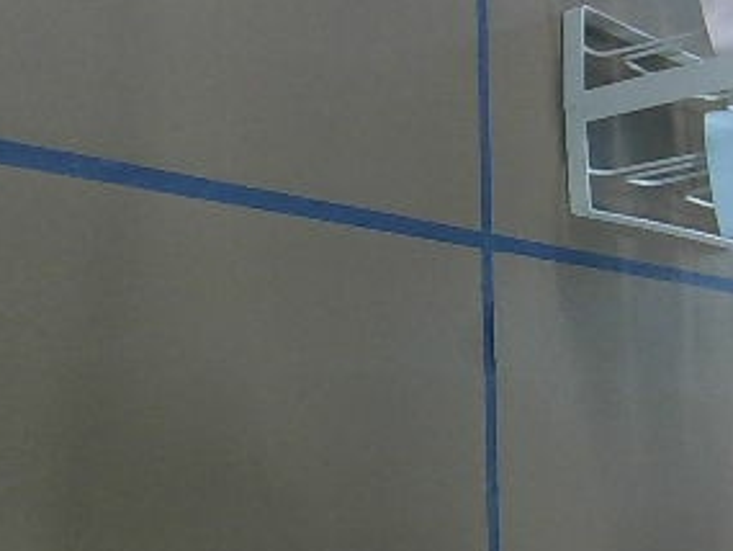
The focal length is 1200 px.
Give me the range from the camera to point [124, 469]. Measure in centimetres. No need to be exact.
49 centimetres.
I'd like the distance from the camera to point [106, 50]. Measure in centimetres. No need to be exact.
50 centimetres.
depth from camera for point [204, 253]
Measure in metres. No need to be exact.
0.53 metres.
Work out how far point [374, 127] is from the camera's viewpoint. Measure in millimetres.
633 millimetres.
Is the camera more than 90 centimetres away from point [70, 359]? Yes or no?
No.
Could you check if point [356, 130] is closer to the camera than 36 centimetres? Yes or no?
No.
